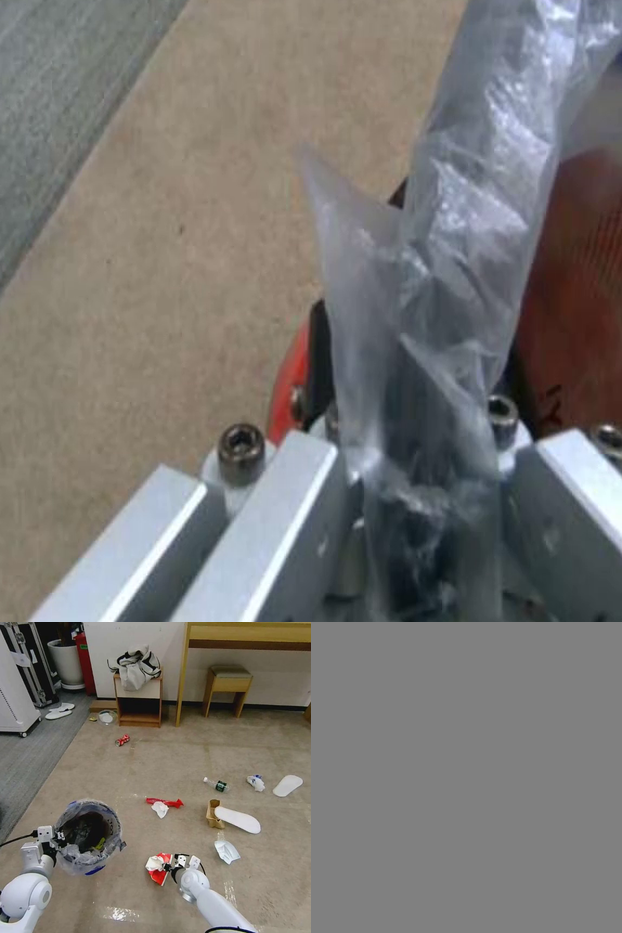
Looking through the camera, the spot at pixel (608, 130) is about 17.8 cm away.
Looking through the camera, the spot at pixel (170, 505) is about 8.1 cm away.
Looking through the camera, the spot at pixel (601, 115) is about 17.3 cm away.
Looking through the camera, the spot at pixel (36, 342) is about 53.2 cm away.
